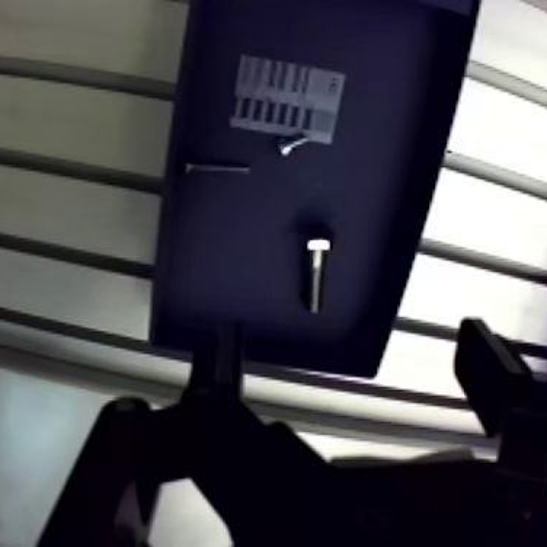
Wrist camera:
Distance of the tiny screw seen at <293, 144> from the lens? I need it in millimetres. 263 mm
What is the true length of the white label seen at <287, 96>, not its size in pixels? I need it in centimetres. 5.0 cm
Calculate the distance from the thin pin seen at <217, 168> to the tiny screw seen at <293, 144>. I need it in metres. 0.038 m
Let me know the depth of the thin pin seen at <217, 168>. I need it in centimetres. 26.8 cm
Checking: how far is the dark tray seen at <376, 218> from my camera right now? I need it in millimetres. 285 mm
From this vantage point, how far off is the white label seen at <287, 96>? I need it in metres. 0.257 m
